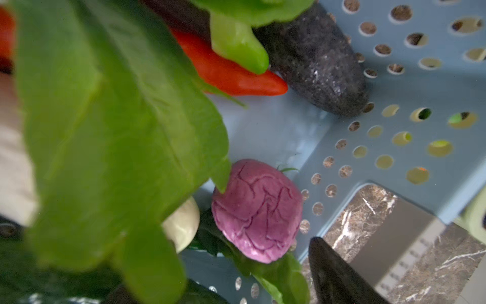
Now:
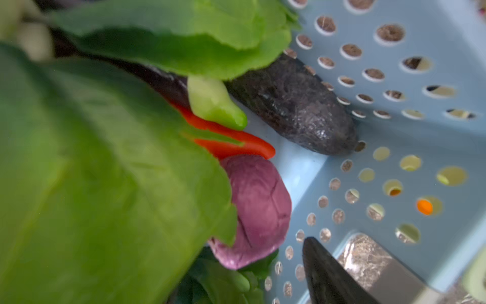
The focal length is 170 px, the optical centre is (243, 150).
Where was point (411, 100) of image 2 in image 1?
[432, 45]
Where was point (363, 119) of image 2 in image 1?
[374, 80]
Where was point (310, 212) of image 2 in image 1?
[315, 173]
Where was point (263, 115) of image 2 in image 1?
[280, 63]
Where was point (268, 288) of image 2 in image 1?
hidden
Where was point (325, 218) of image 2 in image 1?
[330, 176]
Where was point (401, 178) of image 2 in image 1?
[410, 129]
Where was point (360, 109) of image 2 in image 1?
[374, 66]
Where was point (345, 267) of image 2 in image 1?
[342, 235]
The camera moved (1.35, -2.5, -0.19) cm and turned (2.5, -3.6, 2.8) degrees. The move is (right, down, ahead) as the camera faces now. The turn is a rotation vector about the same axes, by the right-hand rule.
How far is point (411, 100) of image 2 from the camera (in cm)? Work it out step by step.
Match in image 1: (432, 45)
Lens distortion: small, but non-square pixels can throw off triangulation
Depth: about 7.5 cm
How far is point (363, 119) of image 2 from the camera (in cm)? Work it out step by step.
Match in image 1: (374, 80)
Lens distortion: small
Without the rotation = (374, 80) rotated by (-2.5, 3.6, -2.8) degrees = (386, 78)
Disparity in y = 78 - 119 = -41 px
Pixels from centre = 78 - 150 = -72 px
Depth = (focal length * move down - pixels from centre * move ahead) / disparity = (170 * (-2.5) - (-72) * (-0.19)) / (-41) = (-425 - 13.68) / (-41) = -438.68 / (-41) = 10.7 cm
